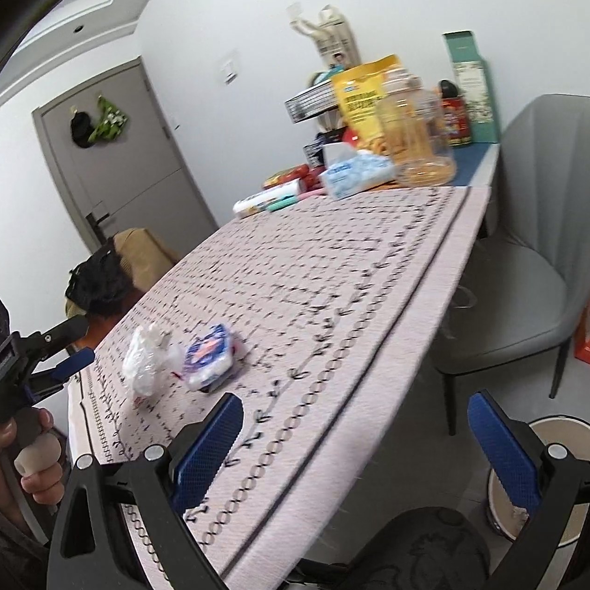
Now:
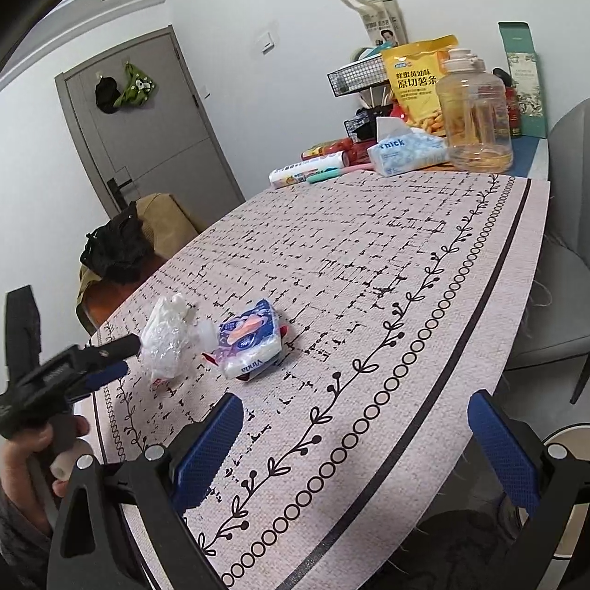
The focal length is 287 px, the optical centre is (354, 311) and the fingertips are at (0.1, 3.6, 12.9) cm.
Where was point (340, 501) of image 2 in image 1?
[275, 484]
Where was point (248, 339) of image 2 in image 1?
[206, 358]
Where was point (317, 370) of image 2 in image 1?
[262, 380]
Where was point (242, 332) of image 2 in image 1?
[203, 352]
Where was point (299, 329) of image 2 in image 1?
[249, 347]
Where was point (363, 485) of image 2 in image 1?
[292, 470]
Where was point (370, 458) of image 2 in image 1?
[298, 448]
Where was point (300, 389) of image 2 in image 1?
[247, 396]
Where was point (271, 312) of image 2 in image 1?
[226, 334]
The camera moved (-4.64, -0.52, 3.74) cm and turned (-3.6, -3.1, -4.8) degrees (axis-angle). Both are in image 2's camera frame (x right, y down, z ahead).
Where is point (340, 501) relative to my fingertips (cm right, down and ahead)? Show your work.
Same point in image 1: (275, 484)
Lens distortion: too large to triangulate
Estimated depth ≈ 13.8 cm
Right of the camera ≈ -0.8 cm
Down from the camera ≈ 10.9 cm
From the fingertips = (right, down, depth) − fingertips = (-0.8, 10.9, 13.8) − (0.1, 3.6, 12.9) = (-0.9, 7.3, 0.9) cm
If I closed now, would that point be between the fingertips? no
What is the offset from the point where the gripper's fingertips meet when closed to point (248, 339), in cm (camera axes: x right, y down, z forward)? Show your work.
Same point in image 1: (206, 358)
Lens distortion: too large to triangulate
Estimated depth ≈ 22.0 cm
Right of the camera ≈ -8.6 cm
Down from the camera ≈ 2.3 cm
From the fingertips = (right, down, depth) − fingertips = (-8.6, 2.3, 22.0) − (0.1, 3.6, 12.9) = (-8.7, -1.3, 9.1) cm
If I closed now, would that point be between the fingertips? no
